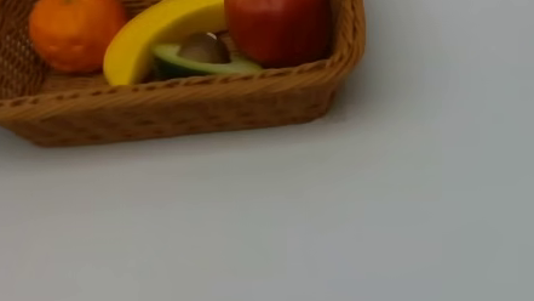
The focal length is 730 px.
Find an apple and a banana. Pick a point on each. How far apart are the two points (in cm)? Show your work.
Apple: at (277, 11), depth: about 51.2 cm
Banana: at (159, 27), depth: about 56.6 cm
Gap across the image: about 9.8 cm
Depth gap = 56.6 - 51.2 = 5.4 cm
Straight-line distance = sqrt(gap across the image^2 + depth gap^2) = sqrt(9.8^2 + 5.4^2) = 11.2 cm
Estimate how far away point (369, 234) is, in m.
0.471
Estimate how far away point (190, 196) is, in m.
0.510
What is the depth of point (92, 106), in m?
0.484
